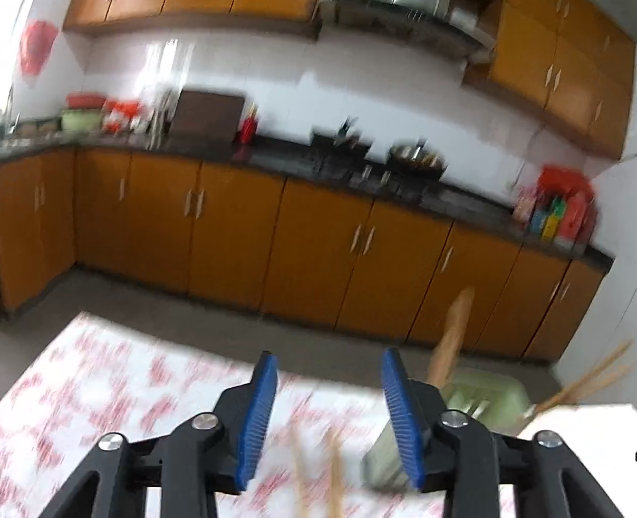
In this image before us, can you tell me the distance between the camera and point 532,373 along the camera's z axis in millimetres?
1583

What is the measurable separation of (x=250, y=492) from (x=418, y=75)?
1.954m

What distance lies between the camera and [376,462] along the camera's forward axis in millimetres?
278

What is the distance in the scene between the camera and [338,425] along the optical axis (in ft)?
1.187

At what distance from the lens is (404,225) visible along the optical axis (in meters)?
1.351

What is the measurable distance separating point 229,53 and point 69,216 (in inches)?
49.31

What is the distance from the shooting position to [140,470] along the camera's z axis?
0.061 meters

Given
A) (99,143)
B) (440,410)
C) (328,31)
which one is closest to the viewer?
(440,410)

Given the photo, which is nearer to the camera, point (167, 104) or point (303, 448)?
point (303, 448)

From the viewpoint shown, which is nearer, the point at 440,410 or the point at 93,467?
the point at 93,467

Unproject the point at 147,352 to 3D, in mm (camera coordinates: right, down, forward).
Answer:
(-235, 123, 388)

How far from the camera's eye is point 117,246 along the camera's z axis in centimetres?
142.4

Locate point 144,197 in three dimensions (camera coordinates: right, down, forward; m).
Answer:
(-0.799, -0.290, 1.325)

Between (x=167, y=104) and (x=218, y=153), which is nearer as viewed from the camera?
(x=218, y=153)

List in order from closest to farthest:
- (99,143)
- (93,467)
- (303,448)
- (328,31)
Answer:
(93,467) < (303,448) < (99,143) < (328,31)

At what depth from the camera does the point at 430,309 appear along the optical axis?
150.5cm

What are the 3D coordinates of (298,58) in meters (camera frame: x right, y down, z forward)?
(-0.122, -1.126, 1.580)

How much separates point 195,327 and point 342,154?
104.2 centimetres

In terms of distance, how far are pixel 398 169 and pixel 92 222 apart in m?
1.570

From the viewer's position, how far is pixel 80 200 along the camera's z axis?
1.329m

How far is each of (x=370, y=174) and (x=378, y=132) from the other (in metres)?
0.376

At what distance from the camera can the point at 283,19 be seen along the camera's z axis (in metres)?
1.215

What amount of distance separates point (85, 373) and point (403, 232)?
4.156 feet
